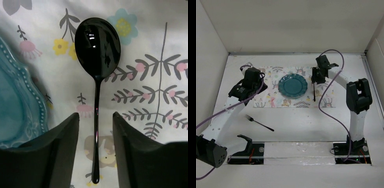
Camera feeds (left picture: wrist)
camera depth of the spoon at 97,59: 0.13 metres
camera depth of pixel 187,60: 0.12 metres
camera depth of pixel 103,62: 0.13 metres
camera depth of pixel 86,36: 0.12 metres
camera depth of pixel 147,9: 0.11 metres
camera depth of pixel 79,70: 0.15 metres
